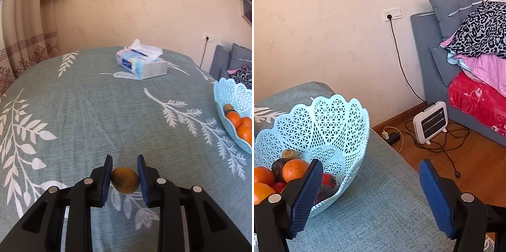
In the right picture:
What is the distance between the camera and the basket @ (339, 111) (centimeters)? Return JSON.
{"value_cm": 27.0}
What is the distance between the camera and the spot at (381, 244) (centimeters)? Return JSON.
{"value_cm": 13.8}
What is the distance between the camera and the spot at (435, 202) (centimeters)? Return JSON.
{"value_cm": 8.7}
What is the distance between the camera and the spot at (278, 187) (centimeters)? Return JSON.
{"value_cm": 19.7}
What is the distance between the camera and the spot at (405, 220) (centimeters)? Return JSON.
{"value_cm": 15.3}
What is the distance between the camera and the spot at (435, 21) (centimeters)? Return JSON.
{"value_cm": 125.9}
